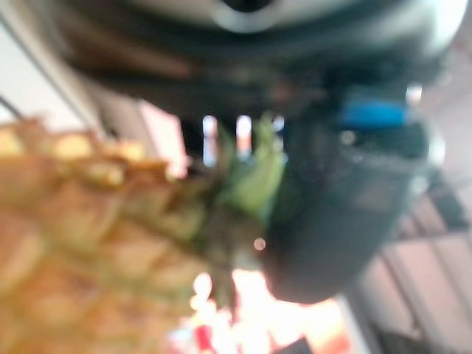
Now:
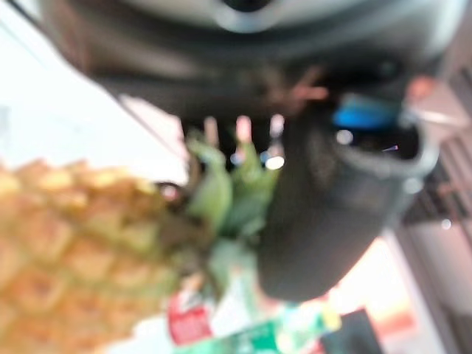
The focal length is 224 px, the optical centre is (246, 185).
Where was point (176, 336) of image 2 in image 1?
out of view
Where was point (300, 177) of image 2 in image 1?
on the gripper
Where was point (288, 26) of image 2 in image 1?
on the gripper
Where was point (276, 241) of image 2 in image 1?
on the gripper
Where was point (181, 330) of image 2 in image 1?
out of view
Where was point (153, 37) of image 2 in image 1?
on the gripper
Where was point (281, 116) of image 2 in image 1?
on the gripper
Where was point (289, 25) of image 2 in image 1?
on the gripper
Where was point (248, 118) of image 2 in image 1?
on the gripper
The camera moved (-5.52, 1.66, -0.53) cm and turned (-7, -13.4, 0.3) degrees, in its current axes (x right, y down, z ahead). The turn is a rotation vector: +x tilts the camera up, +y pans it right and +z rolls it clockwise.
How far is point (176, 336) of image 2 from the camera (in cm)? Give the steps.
Match in image 1: out of view, so can't triangulate
Depth by eye ≈ 23.2 cm
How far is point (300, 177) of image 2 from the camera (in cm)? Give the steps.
Match in image 1: it moves with the camera, so can't triangulate
Depth by eye ≈ 5.9 cm
